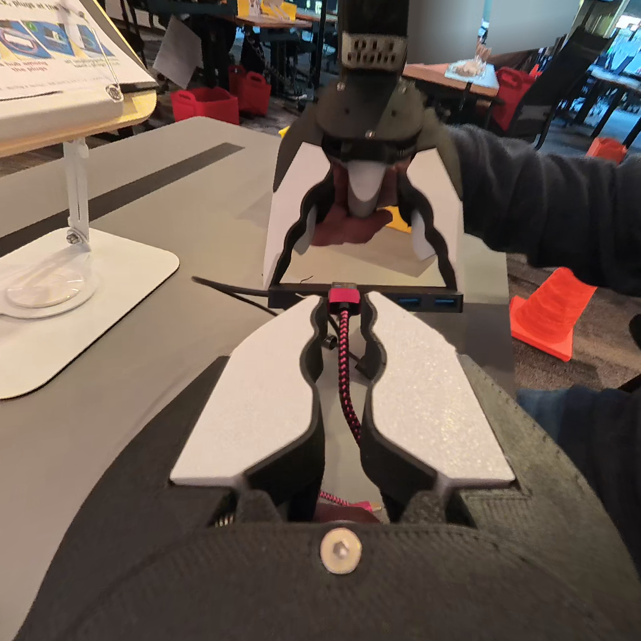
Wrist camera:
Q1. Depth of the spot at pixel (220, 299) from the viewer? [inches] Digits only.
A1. 15.2

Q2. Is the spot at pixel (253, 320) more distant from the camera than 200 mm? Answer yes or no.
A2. Yes

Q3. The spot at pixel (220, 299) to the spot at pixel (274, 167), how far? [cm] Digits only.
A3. 40.9

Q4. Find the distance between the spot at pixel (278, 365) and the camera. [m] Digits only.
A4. 0.091

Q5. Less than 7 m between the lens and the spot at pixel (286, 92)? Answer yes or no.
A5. Yes

